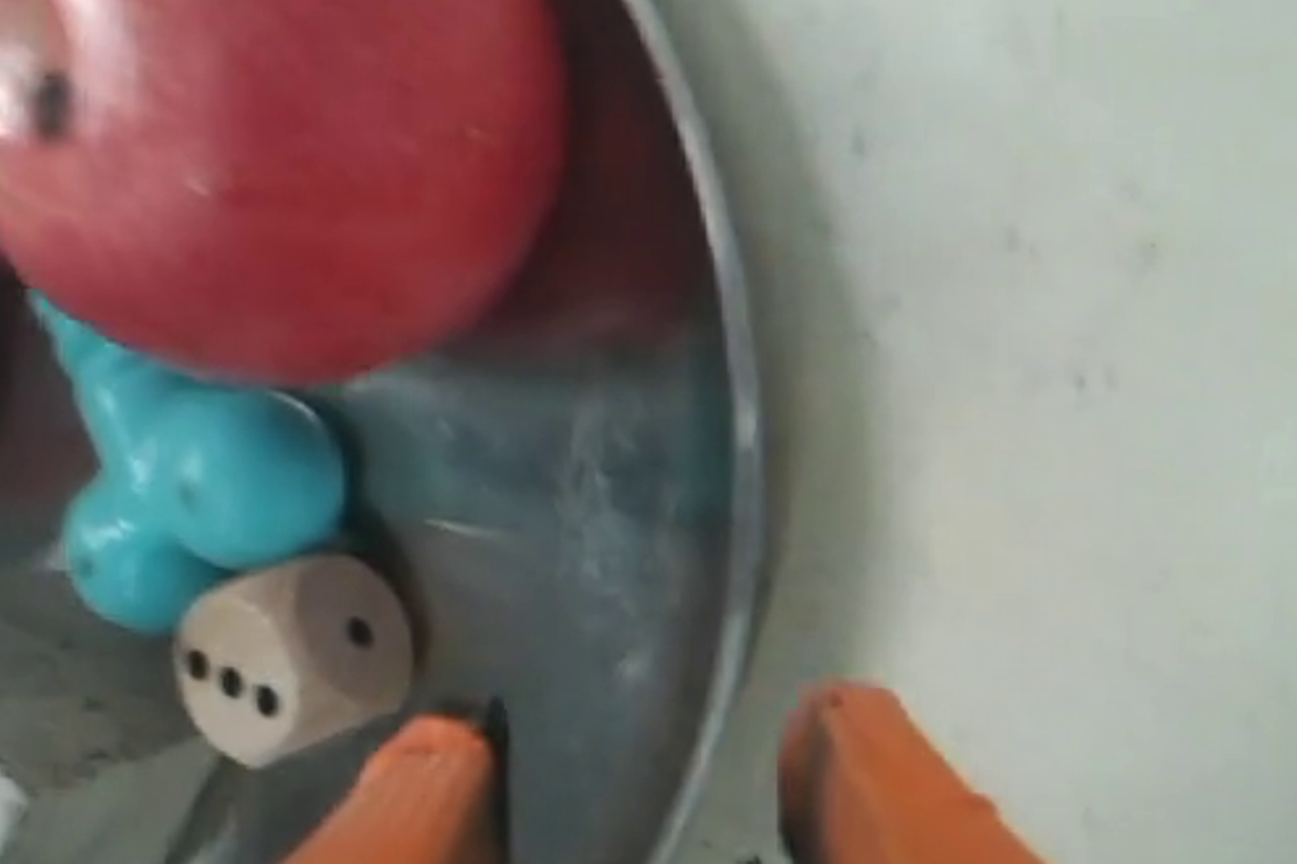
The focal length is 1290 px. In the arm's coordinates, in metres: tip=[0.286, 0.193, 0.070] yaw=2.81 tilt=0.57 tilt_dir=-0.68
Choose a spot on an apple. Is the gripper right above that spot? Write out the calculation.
Apple: pixel (248, 103)
Going straight down, the gripper lands at: (944, 591)
Gap right in the picture ≈ -0.058 m
Gap up in the picture ≈ 0.064 m
Picture right, in the arm's axes = (cos(yaw), sin(yaw)) = (cos(2.81), sin(2.81)) = (-0.946, 0.326)
Picture up, in the arm's axes = (-sin(yaw), cos(yaw)) = (-0.326, -0.946)
Move = gap right × picture right + gap up × picture up = -0.058 × (-0.946, 0.326) + 0.064 × (-0.326, -0.946) = (0.034, -0.079) m
Target = tip + move = (0.286, 0.193) + (0.034, -0.079) = (0.320, 0.114) m
Length of the move = √(0.034² + (-0.079)²) = 0.086 m
Lined up (within 0.02 m)? 0.086 ≥ 0.02, so no
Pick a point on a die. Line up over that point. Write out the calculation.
Die: pixel (295, 655)
Going straight down, the gripper lands at: (944, 591)
Gap right in the picture ≈ -0.090 m
Gap up in the picture ≈ -0.015 m
Picture right, in the arm's axes = (cos(yaw), sin(yaw)) = (cos(2.81), sin(2.81)) = (-0.946, 0.326)
Picture up, in the arm's axes = (-sin(yaw), cos(yaw)) = (-0.326, -0.946)
Move = gap right × picture right + gap up × picture up = -0.090 × (-0.946, 0.326) + (-0.015) × (-0.326, -0.946) = (0.090, -0.015) m
Target = tip + move = (0.286, 0.193) + (0.090, -0.015) = (0.376, 0.178) m
Length of the move = √(0.090² + (-0.015)²) = 0.091 m
Lined up to begin with (within 0.02 m)? 0.091 ≥ 0.02, so no
